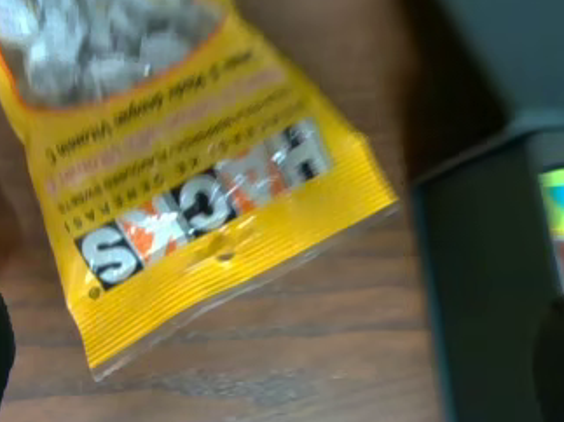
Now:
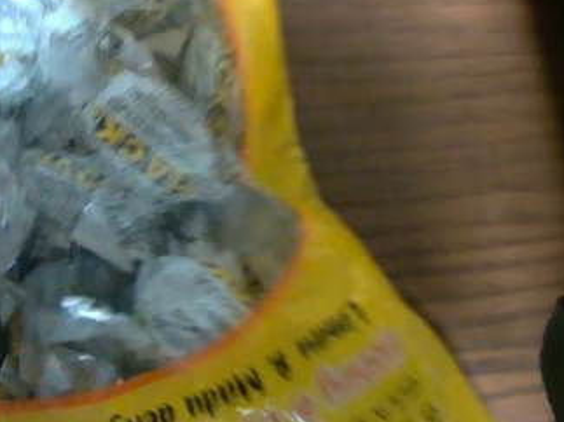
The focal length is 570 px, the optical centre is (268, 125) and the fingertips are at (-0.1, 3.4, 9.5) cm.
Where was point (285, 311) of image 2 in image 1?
[213, 51]
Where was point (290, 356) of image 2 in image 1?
[218, 69]
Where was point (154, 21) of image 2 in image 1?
out of view
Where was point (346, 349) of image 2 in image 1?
[246, 69]
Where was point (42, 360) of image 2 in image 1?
[96, 81]
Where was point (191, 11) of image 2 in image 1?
out of view
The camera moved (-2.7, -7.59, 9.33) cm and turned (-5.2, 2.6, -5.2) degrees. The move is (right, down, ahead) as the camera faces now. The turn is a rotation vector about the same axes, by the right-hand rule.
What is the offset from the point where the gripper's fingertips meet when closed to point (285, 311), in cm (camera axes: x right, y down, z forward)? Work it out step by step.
In image 1: (213, 51)
Lens distortion: small
Without the rotation = (213, 51) rotated by (5.2, -2.6, 5.2) degrees = (195, -9)
Parallax in y = -9 - 311 = -320 px
Pixels from centre = -9 - 125 = -134 px
Depth = (focal length * move down - pixels from centre * move ahead) / parallax = (570 * (-7.59) - (-134) * 9.33) / (-320) = (-4326.3 - (-1250.22)) / (-320) = -3076.08 / (-320) = 9.6 cm
Right of the camera = (x - centre x) * depth / focal length = (285 - 268) * 9.6 / 570 = 0.3 cm
Down from the camera = (y - centre y) * depth / focal length = (311 - 125) * 9.6 / 570 = 3.1 cm
From the fingertips = (right, down, depth) - fingertips = (0.3, 3.1, 9.6) - (-0.1, 3.4, 9.5) = (0.4, -0.3, 0.1) cm
Would closing now pinch that exact spot? yes
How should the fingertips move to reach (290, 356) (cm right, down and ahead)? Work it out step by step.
In image 1: (218, 69)
Lens distortion: small
Without the rotation = (218, 69) rotated by (5.2, -2.6, 5.2) degrees = (199, 10)
Parallax in y = 10 - 356 = -346 px
Pixels from centre = 10 - 125 = -115 px
Depth = (focal length * move down - pixels from centre * move ahead) / parallax = (570 * (-7.59) - (-115) * 9.33) / (-346) = (-4326.3 - (-1072.95)) / (-346) = -3253.35 / (-346) = 9.4 cm
Right of the camera = (x - centre x) * depth / focal length = (290 - 268) * 9.4 / 570 = 0.4 cm
Down from the camera = (y - centre y) * depth / focal length = (356 - 125) * 9.4 / 570 = 3.8 cm
From the fingertips = (right, down, depth) - fingertips = (0.4, 3.8, 9.4) - (-0.1, 3.4, 9.5) = (0.5, 0.4, -0.1) cm
Would closing now pinch that exact spot? yes
